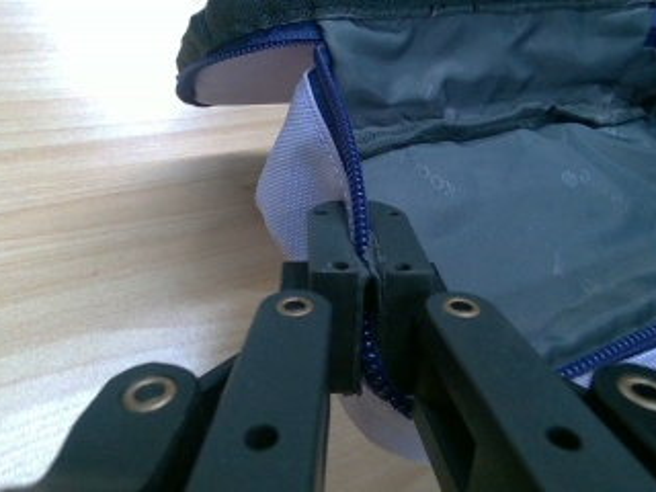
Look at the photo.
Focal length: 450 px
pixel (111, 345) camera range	17 centimetres
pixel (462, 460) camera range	7 centimetres
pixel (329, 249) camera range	9 centimetres
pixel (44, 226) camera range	19 centimetres
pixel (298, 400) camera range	5 centimetres
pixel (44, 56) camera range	24 centimetres
